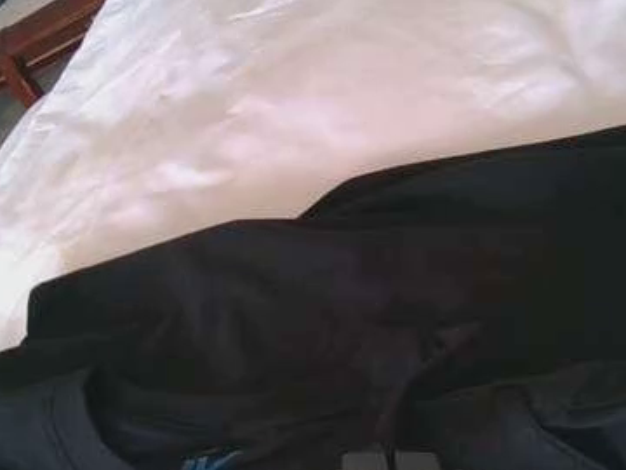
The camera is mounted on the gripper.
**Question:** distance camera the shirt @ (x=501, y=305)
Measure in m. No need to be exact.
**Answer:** 0.32 meters

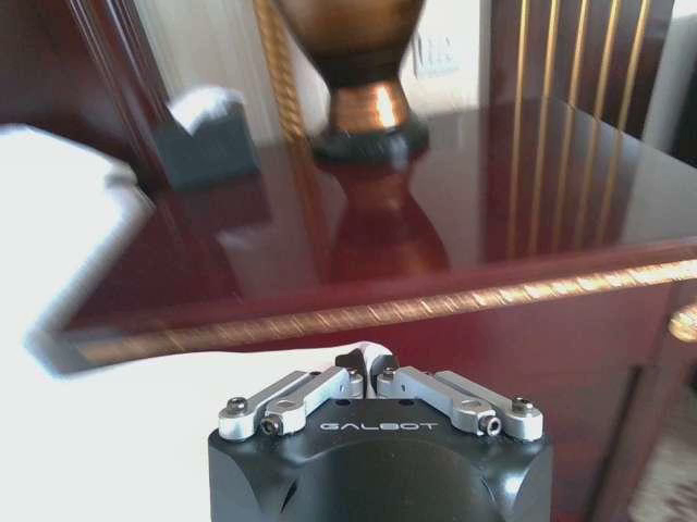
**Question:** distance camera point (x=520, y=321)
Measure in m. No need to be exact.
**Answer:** 0.39 meters

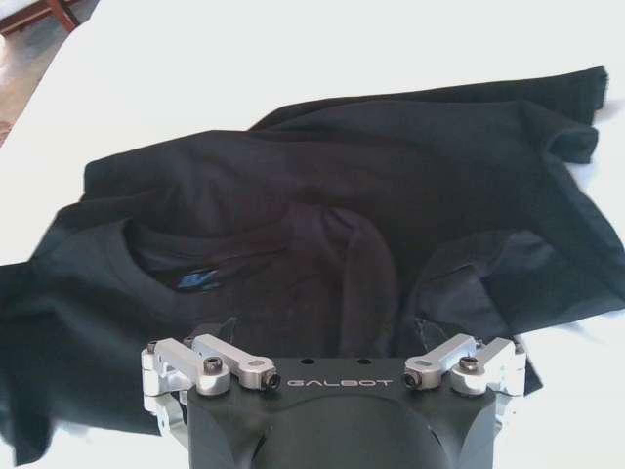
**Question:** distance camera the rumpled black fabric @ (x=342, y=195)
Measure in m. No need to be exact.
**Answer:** 0.33 meters

